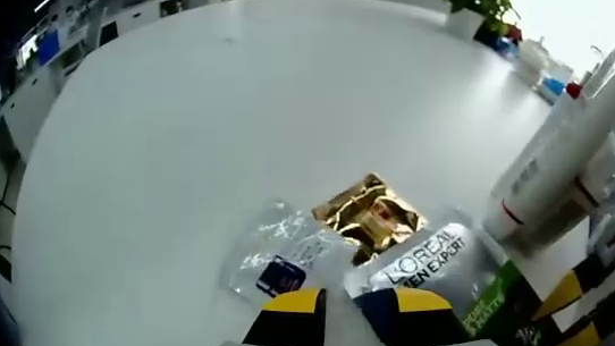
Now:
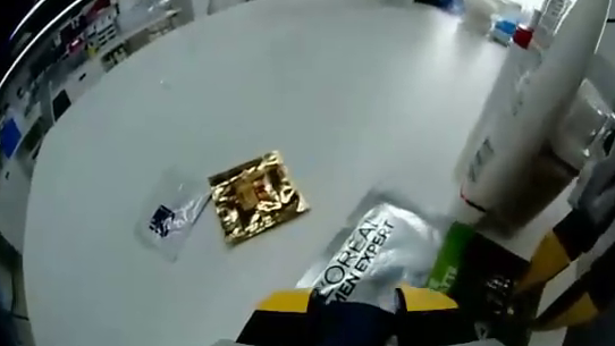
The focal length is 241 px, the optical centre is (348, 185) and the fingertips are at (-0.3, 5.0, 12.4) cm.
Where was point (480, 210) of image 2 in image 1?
[516, 221]
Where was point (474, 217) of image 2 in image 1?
[510, 228]
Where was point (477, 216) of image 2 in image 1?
[512, 227]
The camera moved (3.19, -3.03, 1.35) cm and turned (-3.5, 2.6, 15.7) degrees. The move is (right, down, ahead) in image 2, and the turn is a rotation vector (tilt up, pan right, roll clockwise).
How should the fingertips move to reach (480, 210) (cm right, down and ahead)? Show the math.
Match in image 1: (516, 221)
Lens distortion: too large to triangulate
Depth by eye ~ 13.2 cm
Right of the camera ~ 8.1 cm
Down from the camera ~ 1.5 cm
From the fingertips = (right, down, depth) - fingertips = (8.1, 1.5, 13.2) - (-0.3, 5.0, 12.4) = (8.4, -3.5, 0.8) cm
Would closing now pinch that exact spot? no
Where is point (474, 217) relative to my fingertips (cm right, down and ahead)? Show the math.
Match in image 1: (510, 228)
Lens distortion: too large to triangulate
Depth by eye ~ 14.1 cm
Right of the camera ~ 8.2 cm
Down from the camera ~ 2.1 cm
From the fingertips = (right, down, depth) - fingertips = (8.2, 2.1, 14.1) - (-0.3, 5.0, 12.4) = (8.5, -2.9, 1.7) cm
Would closing now pinch that exact spot? no
